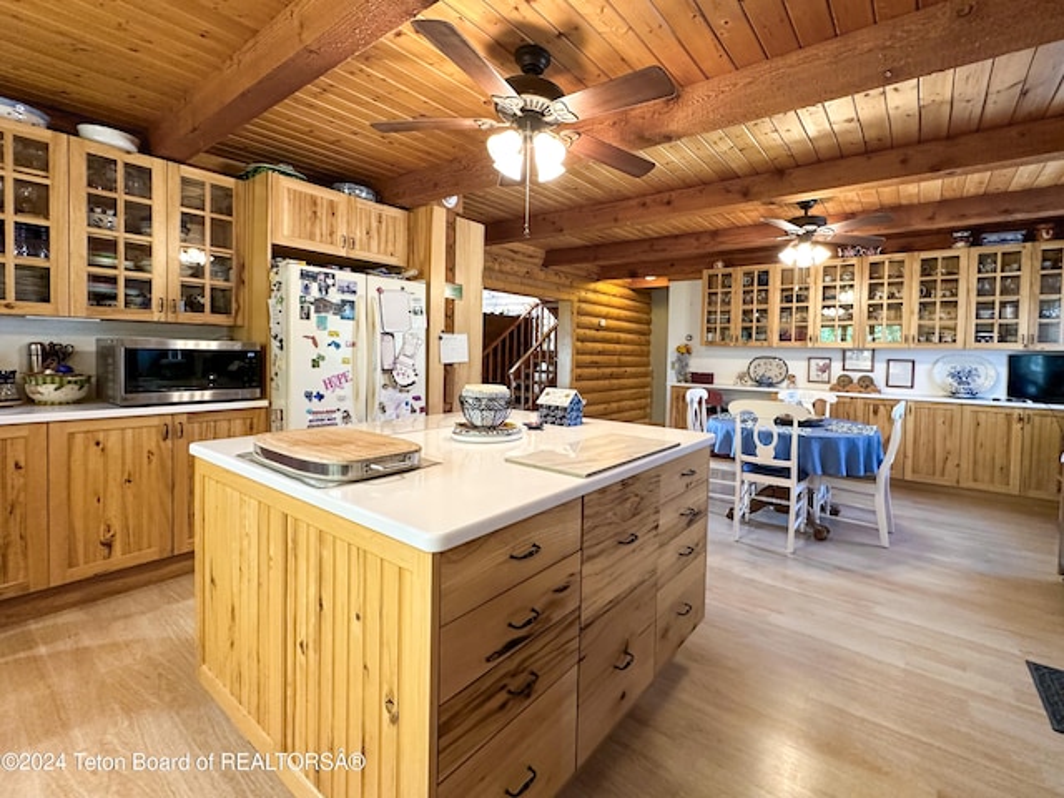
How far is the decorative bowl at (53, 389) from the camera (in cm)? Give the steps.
Edge pixels: (23, 388), (90, 388)
Physical size ≈ 33.9 cm
Apparent size = 90 − 23 = 67 px
Focal length ≈ 520 px
Depth = focal length × physical size / apparent size = 520 × 33.9 / 67 = 263.1 cm
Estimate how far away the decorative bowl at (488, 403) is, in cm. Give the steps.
Edge pixels: (458, 400), (511, 400)
Physical size ≈ 19.0 cm
Apparent size = 511 − 458 = 53 px
Depth = focal length × physical size / apparent size = 520 × 19.0 / 53 = 186.4 cm
